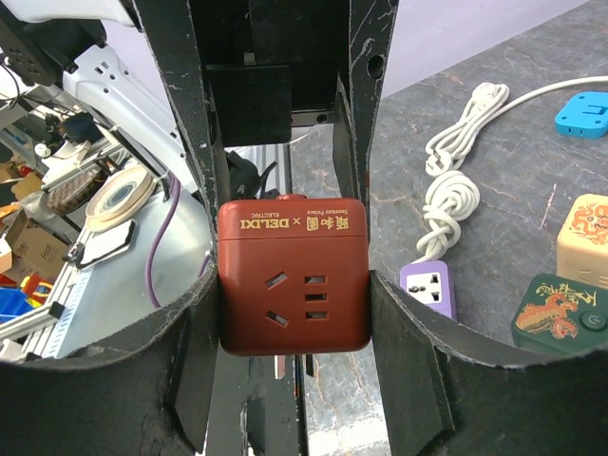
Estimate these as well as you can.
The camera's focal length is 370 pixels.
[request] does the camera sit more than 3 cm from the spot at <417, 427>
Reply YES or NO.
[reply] YES
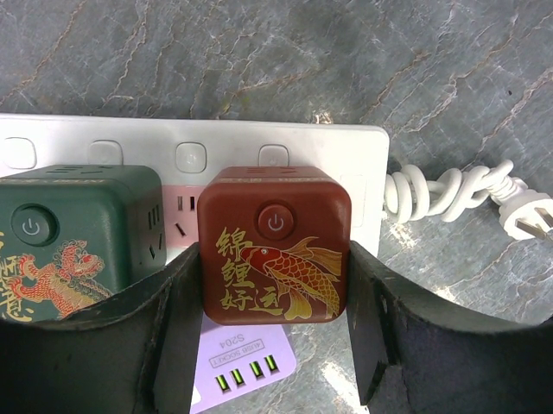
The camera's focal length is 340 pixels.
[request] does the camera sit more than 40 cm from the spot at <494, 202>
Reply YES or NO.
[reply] NO
